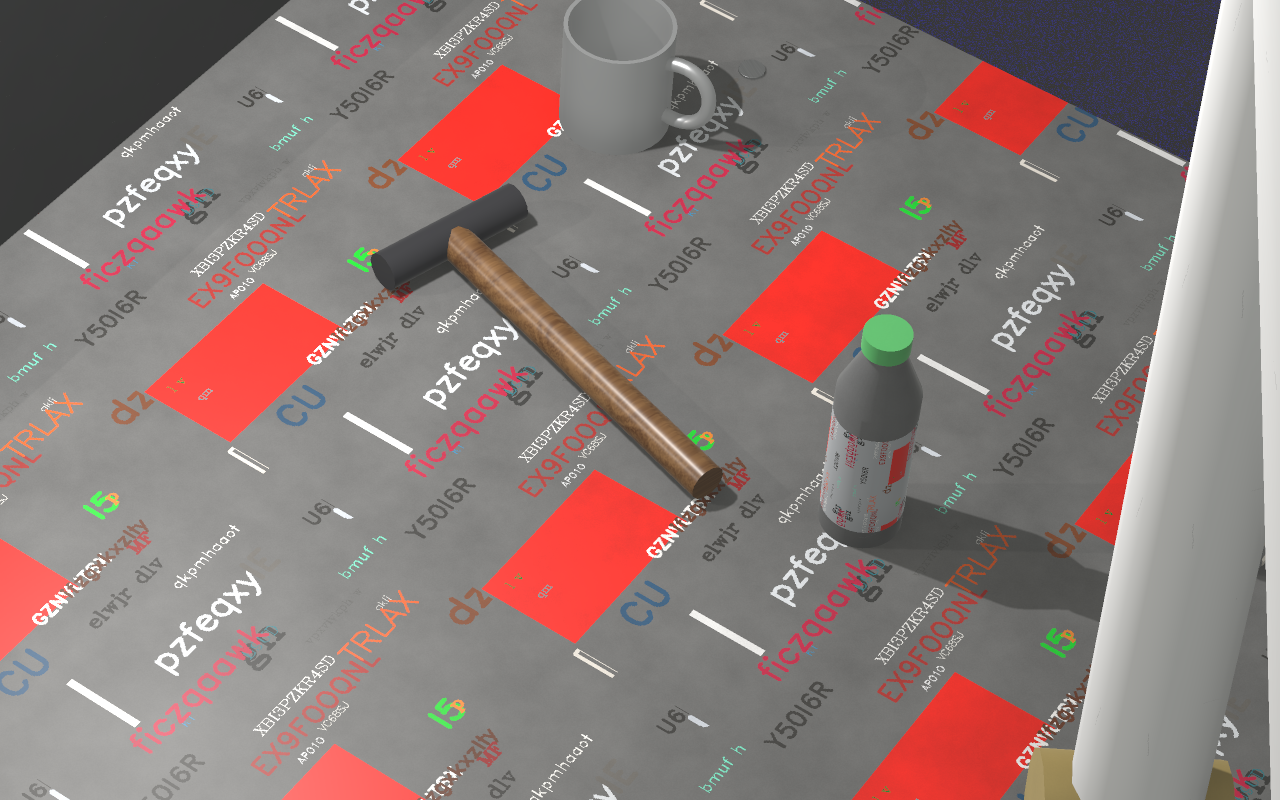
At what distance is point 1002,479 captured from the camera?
2.235 meters

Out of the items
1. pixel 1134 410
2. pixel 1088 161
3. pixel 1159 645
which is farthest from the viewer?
pixel 1088 161

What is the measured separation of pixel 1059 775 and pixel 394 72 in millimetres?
865

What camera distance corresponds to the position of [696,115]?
7.849 feet

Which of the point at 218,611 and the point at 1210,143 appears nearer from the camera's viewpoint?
the point at 1210,143

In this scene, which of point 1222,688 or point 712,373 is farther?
point 712,373

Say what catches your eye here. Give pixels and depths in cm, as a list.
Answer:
- hammer (543, 326): 227.0 cm

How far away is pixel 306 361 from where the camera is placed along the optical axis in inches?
89.38

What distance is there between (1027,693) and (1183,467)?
1.681ft

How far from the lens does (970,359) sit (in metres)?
2.303

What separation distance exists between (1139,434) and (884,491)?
504 millimetres

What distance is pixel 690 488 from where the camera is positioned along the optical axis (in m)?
2.197

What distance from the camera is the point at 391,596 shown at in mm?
2146

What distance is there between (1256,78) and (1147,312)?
0.932 m

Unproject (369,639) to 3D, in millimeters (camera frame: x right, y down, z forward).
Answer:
(-163, 144, 2123)

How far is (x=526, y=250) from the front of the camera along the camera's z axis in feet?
7.700

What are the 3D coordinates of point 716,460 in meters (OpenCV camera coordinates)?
(0.048, 0.038, 2.233)

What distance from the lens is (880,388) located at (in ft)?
6.869
